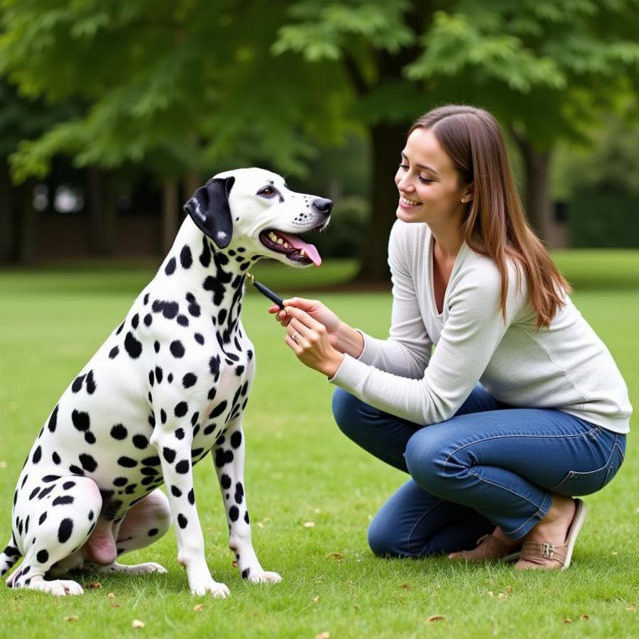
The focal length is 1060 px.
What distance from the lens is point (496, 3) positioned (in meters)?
21.8

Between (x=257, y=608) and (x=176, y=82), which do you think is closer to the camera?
(x=257, y=608)

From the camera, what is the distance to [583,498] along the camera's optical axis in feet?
20.6

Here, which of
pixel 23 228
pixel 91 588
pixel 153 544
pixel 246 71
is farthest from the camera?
pixel 23 228

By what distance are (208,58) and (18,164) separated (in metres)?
6.36

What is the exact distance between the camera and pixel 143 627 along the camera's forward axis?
11.9 ft

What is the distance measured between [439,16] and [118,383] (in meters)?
18.3

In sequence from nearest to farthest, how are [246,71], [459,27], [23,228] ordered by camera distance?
[459,27], [246,71], [23,228]

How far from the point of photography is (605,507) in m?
5.89

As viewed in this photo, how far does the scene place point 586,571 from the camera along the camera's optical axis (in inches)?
176

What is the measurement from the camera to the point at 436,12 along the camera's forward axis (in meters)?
23.0

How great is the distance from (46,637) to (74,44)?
75.0ft

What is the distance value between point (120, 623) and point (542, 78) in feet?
59.9

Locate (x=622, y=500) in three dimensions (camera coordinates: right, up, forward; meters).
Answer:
(1.73, -1.03, 6.06)

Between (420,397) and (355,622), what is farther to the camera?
(420,397)

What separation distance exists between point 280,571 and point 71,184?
4310cm

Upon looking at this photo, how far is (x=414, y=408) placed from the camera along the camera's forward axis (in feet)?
14.8

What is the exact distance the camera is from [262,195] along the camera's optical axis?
13.8 ft

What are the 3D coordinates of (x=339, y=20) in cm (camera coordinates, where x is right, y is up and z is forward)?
(39, 575, 2039)

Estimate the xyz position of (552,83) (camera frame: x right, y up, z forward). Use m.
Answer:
(4.57, 4.62, 20.77)

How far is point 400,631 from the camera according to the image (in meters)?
3.59

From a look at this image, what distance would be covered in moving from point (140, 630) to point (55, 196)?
45613mm

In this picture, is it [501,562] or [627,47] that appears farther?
[627,47]
